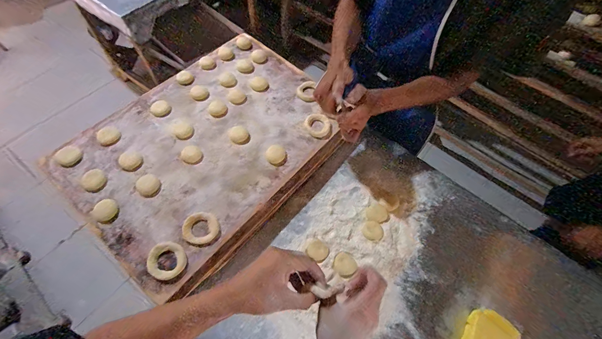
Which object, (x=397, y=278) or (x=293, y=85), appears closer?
(x=397, y=278)

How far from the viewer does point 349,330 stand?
360 mm

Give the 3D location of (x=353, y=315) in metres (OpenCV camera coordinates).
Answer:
(0.068, 0.191, 0.363)

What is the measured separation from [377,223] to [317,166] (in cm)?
18.7

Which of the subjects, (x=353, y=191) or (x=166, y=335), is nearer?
(x=166, y=335)

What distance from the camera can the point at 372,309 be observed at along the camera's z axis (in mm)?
367

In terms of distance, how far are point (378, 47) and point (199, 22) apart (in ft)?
4.820

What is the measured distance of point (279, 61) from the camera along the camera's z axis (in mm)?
775

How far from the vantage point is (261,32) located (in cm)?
192.6

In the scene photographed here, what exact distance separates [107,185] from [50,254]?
4.303ft

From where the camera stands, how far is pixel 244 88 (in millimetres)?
722

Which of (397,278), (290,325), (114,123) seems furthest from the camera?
(114,123)

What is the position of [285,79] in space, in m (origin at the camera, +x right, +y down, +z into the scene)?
(-0.042, -0.243, 0.745)

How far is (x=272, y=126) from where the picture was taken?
66.9 cm

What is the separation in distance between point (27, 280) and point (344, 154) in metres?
1.691

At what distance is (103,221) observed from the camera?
54.2 cm

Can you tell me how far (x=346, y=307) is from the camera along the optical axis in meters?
0.369

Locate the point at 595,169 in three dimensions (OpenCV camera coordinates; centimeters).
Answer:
(96.7, 0.1, 91.0)

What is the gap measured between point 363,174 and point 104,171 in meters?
0.578

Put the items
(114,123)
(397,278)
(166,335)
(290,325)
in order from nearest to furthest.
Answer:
(166,335), (290,325), (397,278), (114,123)

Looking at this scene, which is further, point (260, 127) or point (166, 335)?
point (260, 127)

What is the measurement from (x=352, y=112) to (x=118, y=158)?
1.669 feet

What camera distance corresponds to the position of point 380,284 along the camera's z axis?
374mm
